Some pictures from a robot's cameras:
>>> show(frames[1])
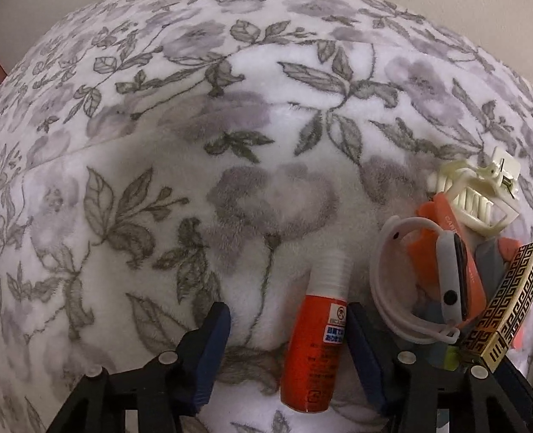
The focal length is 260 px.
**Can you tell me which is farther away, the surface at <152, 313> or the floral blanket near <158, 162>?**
The floral blanket near <158, 162>.

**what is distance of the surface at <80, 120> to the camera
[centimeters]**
17.3 centimetres.

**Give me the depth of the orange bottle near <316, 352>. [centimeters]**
9.5 centimetres.

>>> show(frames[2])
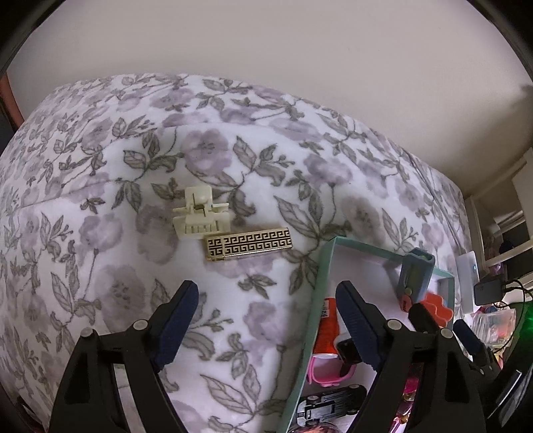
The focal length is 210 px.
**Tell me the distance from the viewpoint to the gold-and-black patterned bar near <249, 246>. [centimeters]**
18.5 centimetres.

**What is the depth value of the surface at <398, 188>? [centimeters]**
27.1 centimetres.

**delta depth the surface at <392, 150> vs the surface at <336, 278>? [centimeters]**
10.9 centimetres.

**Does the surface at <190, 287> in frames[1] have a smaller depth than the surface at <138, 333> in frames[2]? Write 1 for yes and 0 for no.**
0

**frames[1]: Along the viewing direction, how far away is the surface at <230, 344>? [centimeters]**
11.6 centimetres.

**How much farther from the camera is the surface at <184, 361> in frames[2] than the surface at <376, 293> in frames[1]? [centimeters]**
3.8 centimetres.

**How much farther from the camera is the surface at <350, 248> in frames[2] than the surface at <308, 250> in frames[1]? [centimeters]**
7.0 centimetres.

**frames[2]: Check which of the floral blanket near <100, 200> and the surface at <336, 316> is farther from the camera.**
The floral blanket near <100, 200>.

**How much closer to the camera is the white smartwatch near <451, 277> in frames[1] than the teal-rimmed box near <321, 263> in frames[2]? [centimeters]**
11.7 centimetres.

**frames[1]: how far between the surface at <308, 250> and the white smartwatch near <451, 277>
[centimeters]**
7.1 centimetres.

